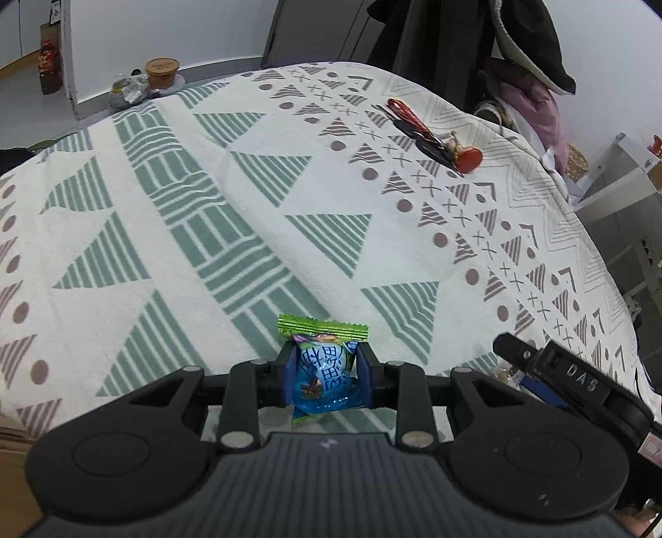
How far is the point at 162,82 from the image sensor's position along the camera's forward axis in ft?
2.78

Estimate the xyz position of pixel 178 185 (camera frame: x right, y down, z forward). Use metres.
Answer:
(-0.122, -0.074, 0.225)

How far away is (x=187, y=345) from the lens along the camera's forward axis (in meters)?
0.17

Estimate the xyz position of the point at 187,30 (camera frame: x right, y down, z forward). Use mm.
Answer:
(-562, -983, 842)

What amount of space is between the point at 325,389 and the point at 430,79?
58.5 cm

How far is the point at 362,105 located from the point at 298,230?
0.24 m

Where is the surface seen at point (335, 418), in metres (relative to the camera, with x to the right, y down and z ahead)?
(0.004, 0.085, 0.170)

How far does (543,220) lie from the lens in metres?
0.37

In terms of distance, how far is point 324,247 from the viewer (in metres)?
0.23

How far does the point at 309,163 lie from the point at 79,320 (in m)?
0.23

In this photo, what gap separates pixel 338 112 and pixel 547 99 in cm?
46.8

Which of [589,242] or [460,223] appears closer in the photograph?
[460,223]

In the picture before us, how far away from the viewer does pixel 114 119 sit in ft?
0.79

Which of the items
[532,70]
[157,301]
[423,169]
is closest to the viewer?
[157,301]

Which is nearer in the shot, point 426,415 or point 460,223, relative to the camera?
point 426,415

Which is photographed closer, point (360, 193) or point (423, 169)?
point (360, 193)

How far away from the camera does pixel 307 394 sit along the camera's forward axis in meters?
0.13

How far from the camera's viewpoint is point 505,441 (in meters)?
0.05

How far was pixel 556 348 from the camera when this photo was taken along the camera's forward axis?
132 mm

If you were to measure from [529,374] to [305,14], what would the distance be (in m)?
1.45

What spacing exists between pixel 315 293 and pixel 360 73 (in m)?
0.41

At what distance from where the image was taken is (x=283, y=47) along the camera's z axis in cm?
114.0

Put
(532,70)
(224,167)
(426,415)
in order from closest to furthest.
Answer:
1. (426,415)
2. (224,167)
3. (532,70)
